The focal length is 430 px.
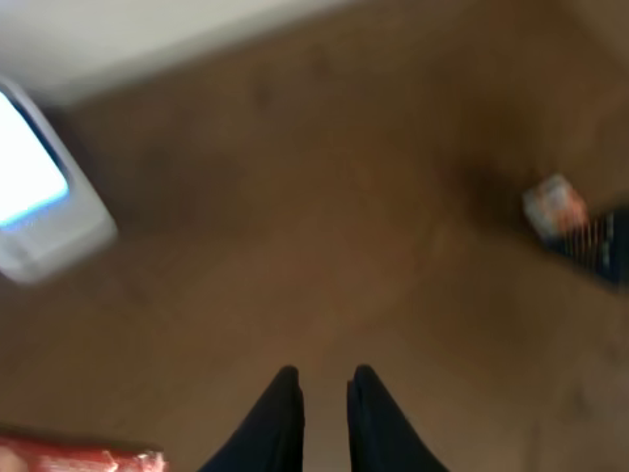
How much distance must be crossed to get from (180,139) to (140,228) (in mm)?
103

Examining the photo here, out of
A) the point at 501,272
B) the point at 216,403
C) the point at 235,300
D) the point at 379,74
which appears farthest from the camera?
the point at 379,74

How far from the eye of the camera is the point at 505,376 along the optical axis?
1.373 feet

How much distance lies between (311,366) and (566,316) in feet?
0.95

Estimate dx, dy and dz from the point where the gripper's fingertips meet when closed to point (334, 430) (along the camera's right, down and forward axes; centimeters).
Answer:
(1.7, 13.5, 27.3)

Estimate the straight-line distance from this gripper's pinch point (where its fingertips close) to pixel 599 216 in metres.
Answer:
0.31

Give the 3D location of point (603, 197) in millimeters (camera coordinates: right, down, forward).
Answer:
(371, -50, 533)

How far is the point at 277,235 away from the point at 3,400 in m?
0.26

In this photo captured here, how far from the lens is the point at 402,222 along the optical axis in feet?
1.50

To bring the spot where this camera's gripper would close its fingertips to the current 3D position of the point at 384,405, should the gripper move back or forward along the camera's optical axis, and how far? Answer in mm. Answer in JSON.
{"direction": "back", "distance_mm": 23}

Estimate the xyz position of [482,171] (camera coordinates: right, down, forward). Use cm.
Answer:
(20.3, -7.8, 50.8)

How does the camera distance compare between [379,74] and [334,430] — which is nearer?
[334,430]

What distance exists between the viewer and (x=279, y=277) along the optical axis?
1.339 ft

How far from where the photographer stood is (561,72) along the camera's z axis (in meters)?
0.60

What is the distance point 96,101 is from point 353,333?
0.35 meters

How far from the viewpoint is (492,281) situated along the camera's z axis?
455 mm

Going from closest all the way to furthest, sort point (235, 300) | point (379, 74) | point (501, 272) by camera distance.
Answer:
1. point (235, 300)
2. point (501, 272)
3. point (379, 74)

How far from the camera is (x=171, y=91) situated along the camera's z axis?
45.8 centimetres

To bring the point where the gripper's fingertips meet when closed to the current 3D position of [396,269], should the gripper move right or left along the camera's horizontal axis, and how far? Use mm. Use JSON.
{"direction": "right", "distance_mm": 83}

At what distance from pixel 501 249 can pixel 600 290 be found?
0.13 m

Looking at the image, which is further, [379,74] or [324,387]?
[379,74]

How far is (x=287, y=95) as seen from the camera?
0.49 m

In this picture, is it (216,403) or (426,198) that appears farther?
(426,198)

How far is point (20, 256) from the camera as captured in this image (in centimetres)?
33.0

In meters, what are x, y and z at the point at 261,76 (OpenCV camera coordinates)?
(-0.061, -0.182, 0.489)

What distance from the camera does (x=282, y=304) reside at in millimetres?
399

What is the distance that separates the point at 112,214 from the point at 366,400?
1.244 feet
